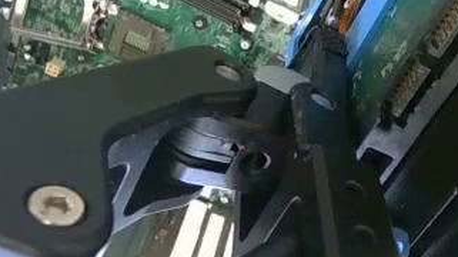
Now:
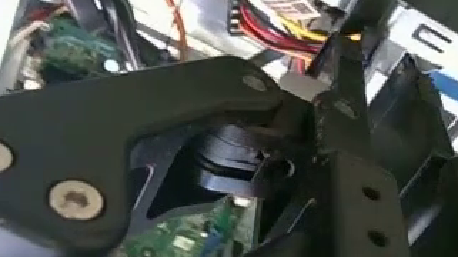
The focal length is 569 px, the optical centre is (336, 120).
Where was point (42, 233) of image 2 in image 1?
on the gripper
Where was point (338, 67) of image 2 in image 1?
moved
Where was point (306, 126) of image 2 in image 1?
moved
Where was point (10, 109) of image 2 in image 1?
on the gripper
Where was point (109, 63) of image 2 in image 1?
out of view
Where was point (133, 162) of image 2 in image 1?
on the gripper
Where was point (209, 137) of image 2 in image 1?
on the gripper
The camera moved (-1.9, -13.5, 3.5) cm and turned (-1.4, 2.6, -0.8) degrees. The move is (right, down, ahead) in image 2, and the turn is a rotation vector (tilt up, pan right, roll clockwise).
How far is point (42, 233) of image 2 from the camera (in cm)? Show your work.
Match in image 1: it moves with the camera, so can't triangulate
Depth by eye ≈ 6.2 cm
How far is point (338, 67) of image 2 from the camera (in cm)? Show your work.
Match in image 1: it moved, so can't triangulate
Depth by eye ≈ 14.5 cm
